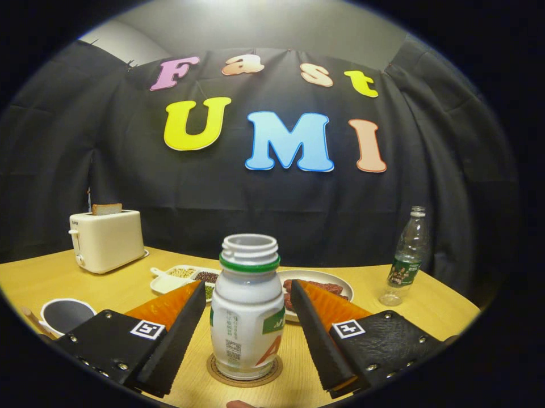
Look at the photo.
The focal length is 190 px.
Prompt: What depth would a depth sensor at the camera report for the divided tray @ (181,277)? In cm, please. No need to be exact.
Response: 35 centimeters

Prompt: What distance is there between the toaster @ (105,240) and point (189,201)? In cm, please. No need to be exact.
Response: 39 centimeters

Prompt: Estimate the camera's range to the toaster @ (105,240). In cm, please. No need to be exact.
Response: 31 centimeters

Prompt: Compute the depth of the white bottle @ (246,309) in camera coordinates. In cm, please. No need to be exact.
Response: 10 centimeters

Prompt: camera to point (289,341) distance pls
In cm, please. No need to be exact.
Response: 18 centimeters

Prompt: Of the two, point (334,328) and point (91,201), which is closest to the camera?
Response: Point (334,328)

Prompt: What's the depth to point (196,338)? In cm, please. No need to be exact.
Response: 17 centimeters

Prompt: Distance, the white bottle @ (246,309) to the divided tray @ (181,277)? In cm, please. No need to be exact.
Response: 33 centimeters

